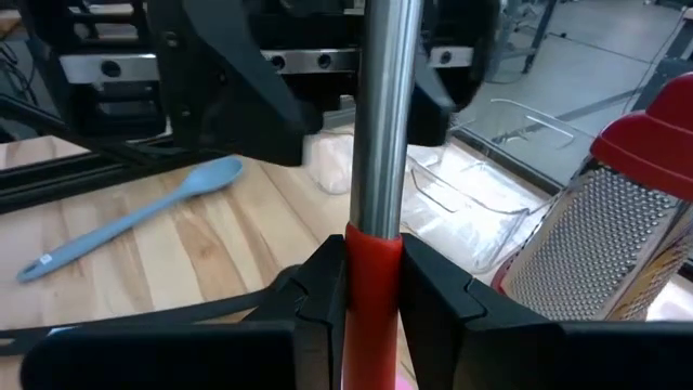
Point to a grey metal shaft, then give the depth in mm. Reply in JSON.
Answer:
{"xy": [388, 98], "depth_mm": 88}

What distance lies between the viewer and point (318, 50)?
0.145 metres

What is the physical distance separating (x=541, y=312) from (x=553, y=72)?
3816 millimetres

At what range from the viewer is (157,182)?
1.620ft

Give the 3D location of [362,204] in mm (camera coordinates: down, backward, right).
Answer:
(3, -94, 4)

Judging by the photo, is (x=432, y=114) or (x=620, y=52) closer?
(x=432, y=114)

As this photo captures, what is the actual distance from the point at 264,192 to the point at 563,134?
2.554 meters

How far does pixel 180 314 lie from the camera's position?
336mm

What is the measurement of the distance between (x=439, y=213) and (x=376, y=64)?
41.9cm

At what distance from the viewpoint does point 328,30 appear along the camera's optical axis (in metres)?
0.147

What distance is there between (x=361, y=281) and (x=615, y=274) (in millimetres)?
268

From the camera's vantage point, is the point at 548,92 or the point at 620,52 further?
the point at 620,52

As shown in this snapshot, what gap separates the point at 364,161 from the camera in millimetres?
93

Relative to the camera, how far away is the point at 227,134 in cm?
12.5

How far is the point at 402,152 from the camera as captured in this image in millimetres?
94

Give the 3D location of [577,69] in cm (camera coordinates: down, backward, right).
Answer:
(-123.9, -349.6, 232.8)

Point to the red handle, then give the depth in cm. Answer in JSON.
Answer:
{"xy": [375, 261], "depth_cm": 9.3}

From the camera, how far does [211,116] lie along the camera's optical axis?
0.412 ft

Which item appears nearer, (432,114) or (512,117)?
(432,114)
